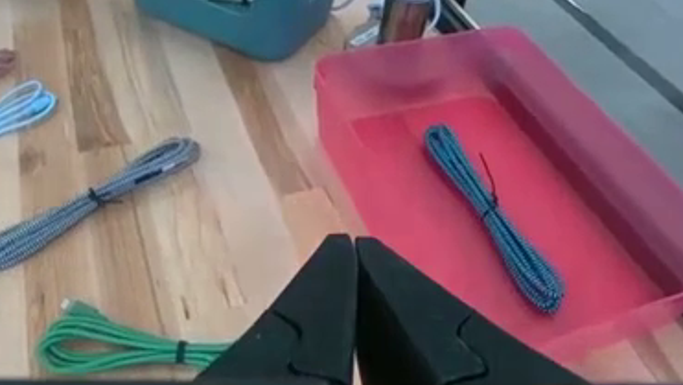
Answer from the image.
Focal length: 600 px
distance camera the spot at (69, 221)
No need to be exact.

approximately 39 cm

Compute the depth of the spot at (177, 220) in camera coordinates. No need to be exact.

approximately 41 cm

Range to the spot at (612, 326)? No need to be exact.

approximately 33 cm

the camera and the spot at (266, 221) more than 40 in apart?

no

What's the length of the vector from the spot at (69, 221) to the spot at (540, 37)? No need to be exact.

approximately 216 cm

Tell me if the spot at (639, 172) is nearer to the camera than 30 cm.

no

